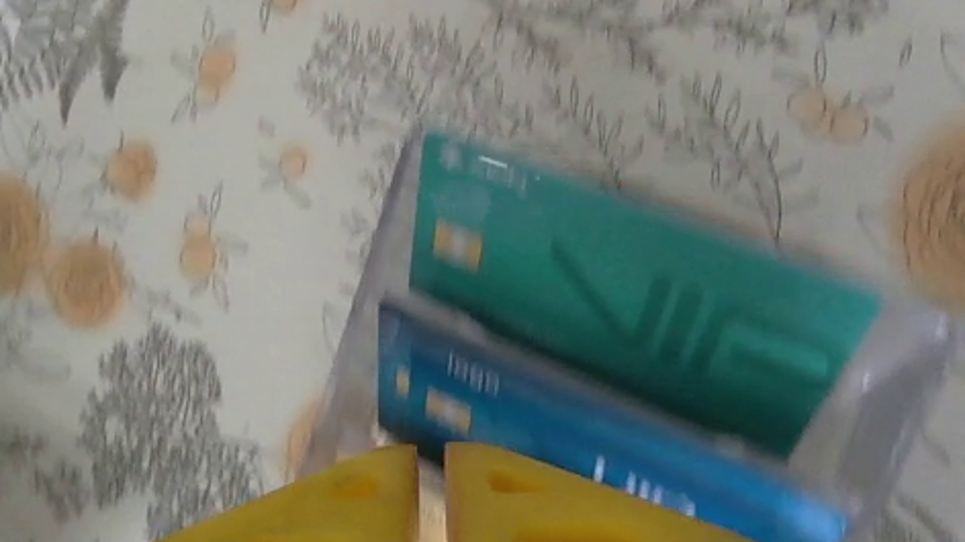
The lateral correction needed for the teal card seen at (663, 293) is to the right.
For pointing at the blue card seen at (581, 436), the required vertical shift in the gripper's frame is down.
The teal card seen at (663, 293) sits 14.9 centimetres from the camera.
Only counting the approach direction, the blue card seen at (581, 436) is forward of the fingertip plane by 5.1 centimetres.
